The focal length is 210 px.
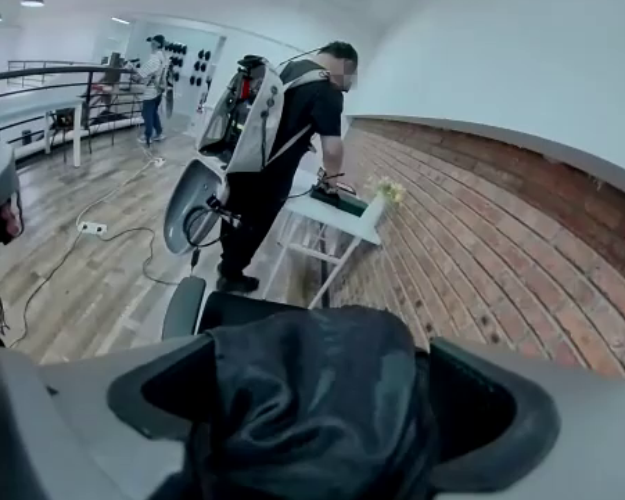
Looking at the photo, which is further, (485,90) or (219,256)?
(219,256)

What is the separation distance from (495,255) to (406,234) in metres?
0.472

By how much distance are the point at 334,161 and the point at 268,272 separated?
1024mm

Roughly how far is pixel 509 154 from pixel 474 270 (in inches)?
16.03

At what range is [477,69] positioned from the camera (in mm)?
504

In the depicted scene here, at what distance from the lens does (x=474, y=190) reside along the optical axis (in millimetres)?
615

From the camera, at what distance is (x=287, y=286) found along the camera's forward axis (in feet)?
5.300

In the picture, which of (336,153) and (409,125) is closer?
(336,153)

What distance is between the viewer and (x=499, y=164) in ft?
1.706

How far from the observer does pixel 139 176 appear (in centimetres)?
177.3

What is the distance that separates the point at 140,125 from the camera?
2535 mm

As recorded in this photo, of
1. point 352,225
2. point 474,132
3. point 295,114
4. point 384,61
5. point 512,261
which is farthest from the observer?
point 384,61

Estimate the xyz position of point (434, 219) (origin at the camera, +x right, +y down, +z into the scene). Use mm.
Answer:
(510, -121, 791)

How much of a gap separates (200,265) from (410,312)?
4.367ft

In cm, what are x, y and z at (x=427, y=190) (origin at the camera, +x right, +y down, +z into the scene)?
(54.1, -27.3, 87.8)

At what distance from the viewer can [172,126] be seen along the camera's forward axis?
3.181 m

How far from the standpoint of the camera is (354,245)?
3.870 feet

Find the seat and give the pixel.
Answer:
(229,310)

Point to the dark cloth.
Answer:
(291, 384)
